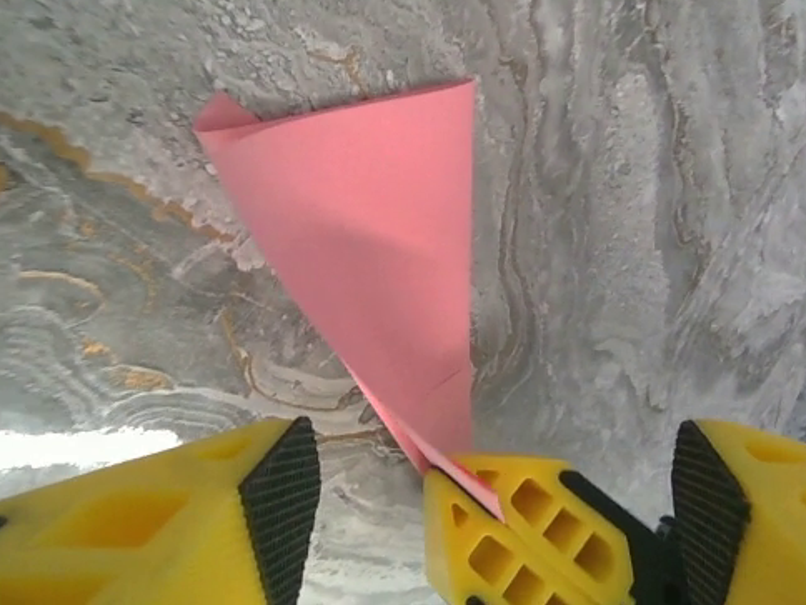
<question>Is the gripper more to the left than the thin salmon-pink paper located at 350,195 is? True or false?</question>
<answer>False</answer>
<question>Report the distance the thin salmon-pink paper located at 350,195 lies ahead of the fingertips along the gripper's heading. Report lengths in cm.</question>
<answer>Around 8.4 cm forward.</answer>
